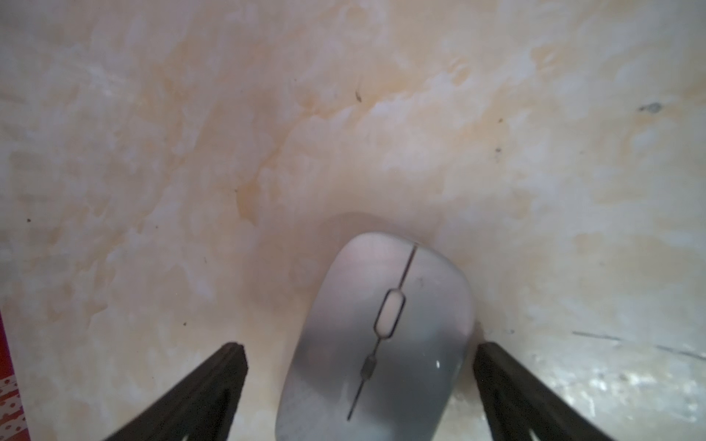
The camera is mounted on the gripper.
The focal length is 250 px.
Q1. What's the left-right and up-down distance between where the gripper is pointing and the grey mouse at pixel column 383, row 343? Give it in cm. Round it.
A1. right by 1 centimeter, up by 1 centimeter

